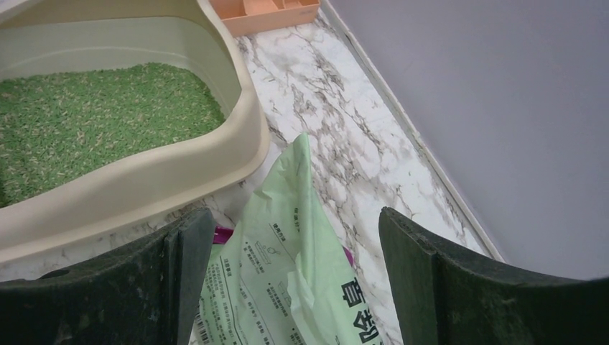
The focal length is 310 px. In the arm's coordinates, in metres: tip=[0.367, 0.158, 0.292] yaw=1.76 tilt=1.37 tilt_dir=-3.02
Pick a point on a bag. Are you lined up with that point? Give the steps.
Bag: pixel (267, 269)
Going straight down, the gripper lands at: (244, 275)
Error right in the picture ≈ 0.021 m
Error up in the picture ≈ 0.006 m
Picture right, in the arm's axes = (cos(yaw), sin(yaw)) = (cos(1.76), sin(1.76)) = (-0.188, 0.982)
Picture up, in the arm's axes = (-sin(yaw), cos(yaw)) = (-0.982, -0.188)
Move = error right · picture right + error up · picture up = 0.021 · (-0.188, 0.982) + 0.006 · (-0.982, -0.188) = (-0.010, 0.019) m
Goal = tip + move = (0.367, 0.158) + (-0.010, 0.019) = (0.357, 0.177) m
Distance to move = √((-0.010)² + 0.019²) = 0.021 m
Lined up (within 0.02 m)? 0.021 ≥ 0.02, so no
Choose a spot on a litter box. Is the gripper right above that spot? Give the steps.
Litter box: pixel (62, 35)
Going straight down, the gripper lands at: (244, 275)
Error right in the picture ≈ -0.253 m
Error up in the picture ≈ 0.290 m
Picture right, in the arm's axes = (cos(yaw), sin(yaw)) = (cos(1.76), sin(1.76)) = (-0.188, 0.982)
Picture up, in the arm's axes = (-sin(yaw), cos(yaw)) = (-0.982, -0.188)
Move = error right · picture right + error up · picture up = -0.253 · (-0.188, 0.982) + 0.290 · (-0.982, -0.188) = (-0.237, -0.303) m
Goal = tip + move = (0.367, 0.158) + (-0.237, -0.303) = (0.130, -0.145) m
Distance to move = √((-0.237)² + (-0.303)²) = 0.385 m
Lined up (within 0.02 m)? 0.385 ≥ 0.02, so no
